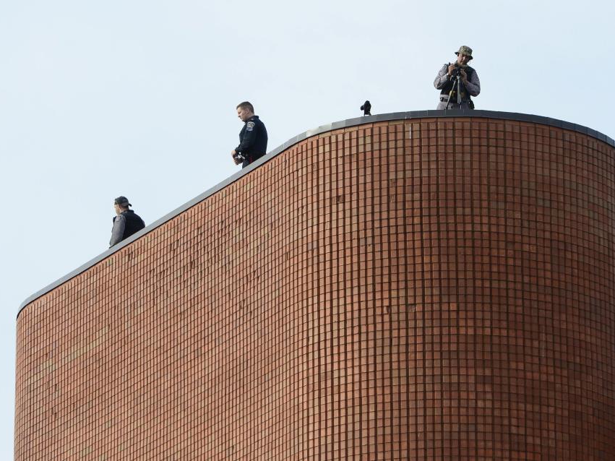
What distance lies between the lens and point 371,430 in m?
40.1

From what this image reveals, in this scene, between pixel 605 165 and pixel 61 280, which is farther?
pixel 61 280

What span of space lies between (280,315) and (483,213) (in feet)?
16.8

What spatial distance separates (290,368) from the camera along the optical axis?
138ft

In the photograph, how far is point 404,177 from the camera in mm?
41614

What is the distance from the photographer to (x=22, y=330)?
175ft

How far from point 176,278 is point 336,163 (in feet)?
22.1

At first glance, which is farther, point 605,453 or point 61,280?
point 61,280

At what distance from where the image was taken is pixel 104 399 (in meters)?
48.7

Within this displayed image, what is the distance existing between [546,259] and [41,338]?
16.4 metres

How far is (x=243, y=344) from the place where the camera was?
44290mm

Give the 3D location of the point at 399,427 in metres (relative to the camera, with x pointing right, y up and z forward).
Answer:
(1.90, -4.07, 39.93)

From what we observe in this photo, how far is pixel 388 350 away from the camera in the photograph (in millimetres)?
40554

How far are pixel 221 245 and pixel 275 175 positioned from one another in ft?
9.05

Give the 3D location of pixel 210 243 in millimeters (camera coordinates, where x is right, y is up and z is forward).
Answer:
(-2323, -321, 46326)

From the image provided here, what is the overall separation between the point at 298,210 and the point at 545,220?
18.0ft

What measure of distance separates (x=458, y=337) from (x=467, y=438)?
215 cm

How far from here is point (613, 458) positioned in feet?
136

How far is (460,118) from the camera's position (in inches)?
1647

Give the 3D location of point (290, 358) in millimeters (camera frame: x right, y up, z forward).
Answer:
(-362, -2797, 42096)

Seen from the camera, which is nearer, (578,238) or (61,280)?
(578,238)
